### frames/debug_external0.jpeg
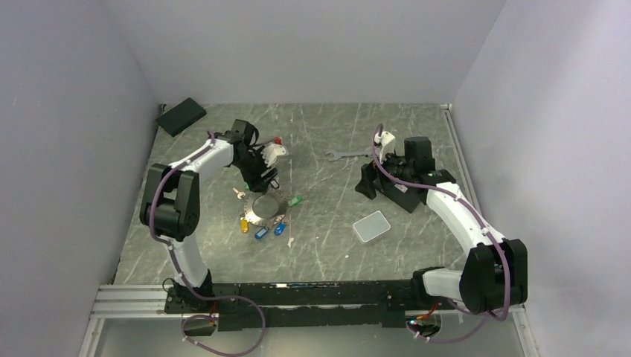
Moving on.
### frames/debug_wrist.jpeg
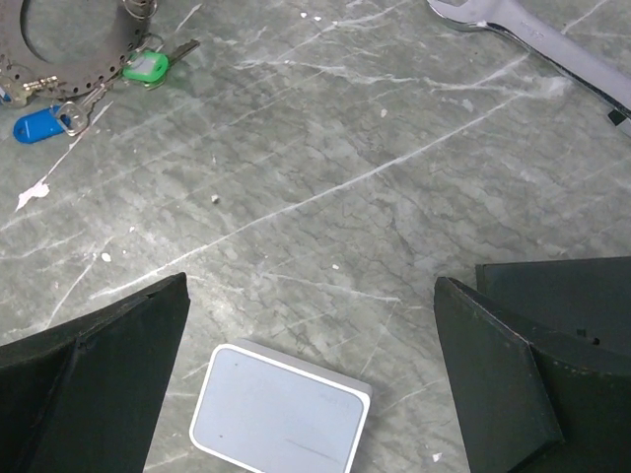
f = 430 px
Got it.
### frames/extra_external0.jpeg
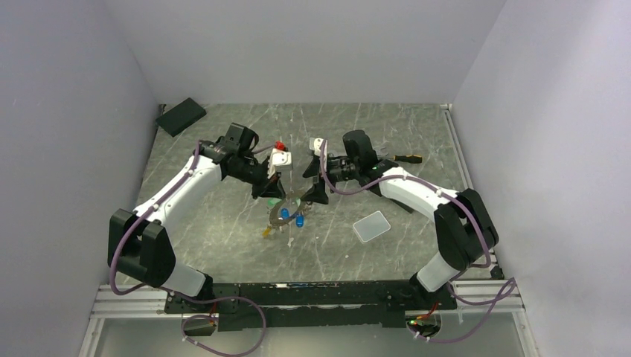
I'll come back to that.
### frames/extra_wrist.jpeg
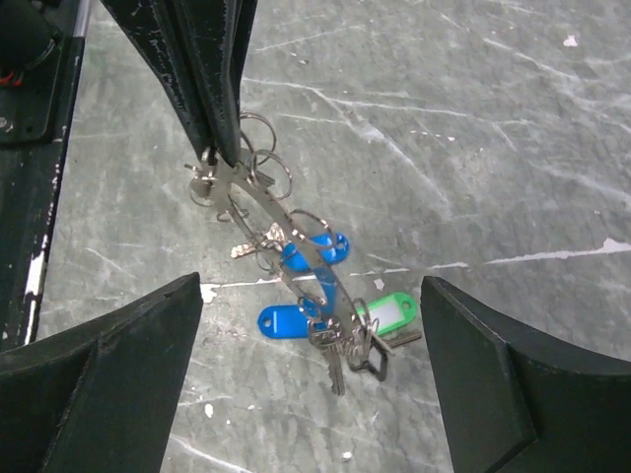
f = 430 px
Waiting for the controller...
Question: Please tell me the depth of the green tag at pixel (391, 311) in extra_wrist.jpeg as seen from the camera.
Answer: 29.0 cm

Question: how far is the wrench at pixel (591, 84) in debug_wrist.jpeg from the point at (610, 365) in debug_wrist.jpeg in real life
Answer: 25.6 cm

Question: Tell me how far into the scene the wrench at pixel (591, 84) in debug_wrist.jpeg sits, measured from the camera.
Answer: 25.7 cm

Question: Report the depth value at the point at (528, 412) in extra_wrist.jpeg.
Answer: 6.9 cm

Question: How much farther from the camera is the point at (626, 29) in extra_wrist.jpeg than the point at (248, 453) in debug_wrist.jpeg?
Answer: 7.6 cm

